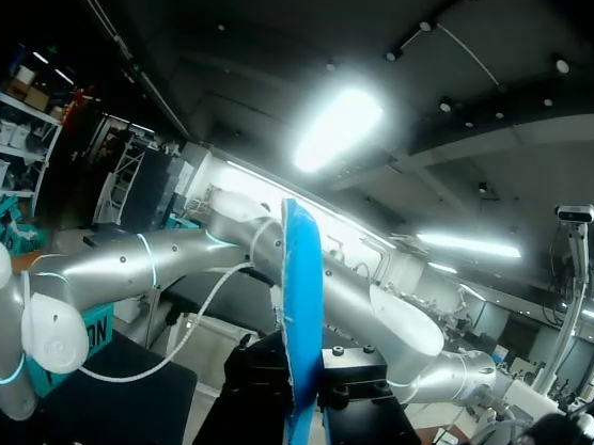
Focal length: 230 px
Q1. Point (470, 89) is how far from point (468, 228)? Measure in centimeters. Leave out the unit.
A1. 285.2

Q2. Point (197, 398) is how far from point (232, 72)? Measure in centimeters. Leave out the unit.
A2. 329.0

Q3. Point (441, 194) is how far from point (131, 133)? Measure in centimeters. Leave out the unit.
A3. 494.7

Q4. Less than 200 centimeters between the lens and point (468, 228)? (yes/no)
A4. no

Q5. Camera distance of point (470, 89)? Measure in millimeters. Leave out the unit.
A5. 1167

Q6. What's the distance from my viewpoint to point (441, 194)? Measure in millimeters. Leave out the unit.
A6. 2845

